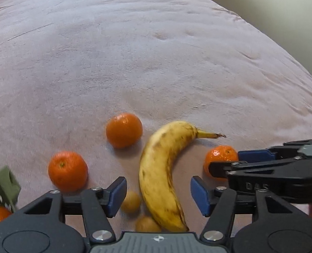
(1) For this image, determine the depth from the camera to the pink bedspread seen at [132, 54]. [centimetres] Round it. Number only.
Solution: 37
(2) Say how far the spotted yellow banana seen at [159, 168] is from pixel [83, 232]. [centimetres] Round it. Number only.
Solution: 11
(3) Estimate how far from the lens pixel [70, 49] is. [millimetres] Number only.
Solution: 361
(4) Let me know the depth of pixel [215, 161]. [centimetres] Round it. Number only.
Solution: 21
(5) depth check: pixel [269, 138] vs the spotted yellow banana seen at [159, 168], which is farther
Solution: pixel [269, 138]
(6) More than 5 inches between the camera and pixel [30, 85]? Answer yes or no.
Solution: Yes
